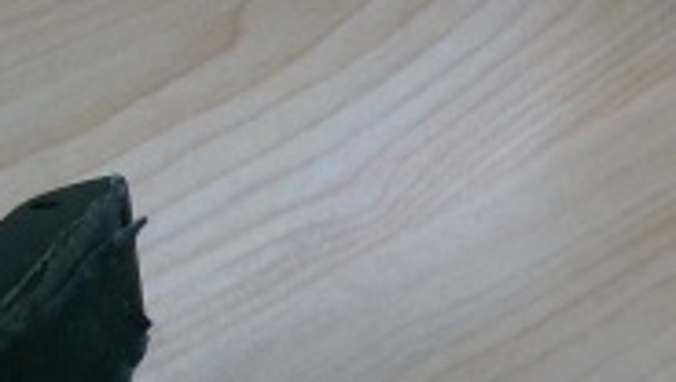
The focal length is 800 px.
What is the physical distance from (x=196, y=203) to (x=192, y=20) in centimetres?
6.0

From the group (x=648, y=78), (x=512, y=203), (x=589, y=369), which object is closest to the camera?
(x=589, y=369)

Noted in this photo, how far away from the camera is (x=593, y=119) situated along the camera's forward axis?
20.1 centimetres

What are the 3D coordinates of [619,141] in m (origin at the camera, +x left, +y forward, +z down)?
(-0.071, 0.197, -0.012)

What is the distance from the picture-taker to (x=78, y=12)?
224 mm

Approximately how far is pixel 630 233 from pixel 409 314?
5.6 cm

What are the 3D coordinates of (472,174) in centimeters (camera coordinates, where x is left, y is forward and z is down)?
(-3.3, 19.2, -0.4)

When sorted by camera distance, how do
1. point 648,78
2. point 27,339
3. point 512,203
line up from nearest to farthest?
point 27,339, point 512,203, point 648,78

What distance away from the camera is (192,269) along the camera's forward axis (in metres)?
0.178

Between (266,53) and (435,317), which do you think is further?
(266,53)

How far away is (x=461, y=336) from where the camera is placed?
16.7cm

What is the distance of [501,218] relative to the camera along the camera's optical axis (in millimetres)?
184

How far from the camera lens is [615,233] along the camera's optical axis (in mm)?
182

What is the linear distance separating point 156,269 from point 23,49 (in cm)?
7.8

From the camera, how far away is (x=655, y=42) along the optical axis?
0.216 m

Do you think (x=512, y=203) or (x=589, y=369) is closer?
(x=589, y=369)

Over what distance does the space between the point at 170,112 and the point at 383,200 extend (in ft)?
0.192

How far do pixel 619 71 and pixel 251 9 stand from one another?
0.101m

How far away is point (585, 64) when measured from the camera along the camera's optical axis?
212 mm

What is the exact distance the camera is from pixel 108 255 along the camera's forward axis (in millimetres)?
97

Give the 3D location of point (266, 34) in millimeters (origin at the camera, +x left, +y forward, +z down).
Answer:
(19, 219, -42)

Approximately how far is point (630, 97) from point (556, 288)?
62 millimetres

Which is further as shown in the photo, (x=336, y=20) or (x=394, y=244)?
(x=336, y=20)
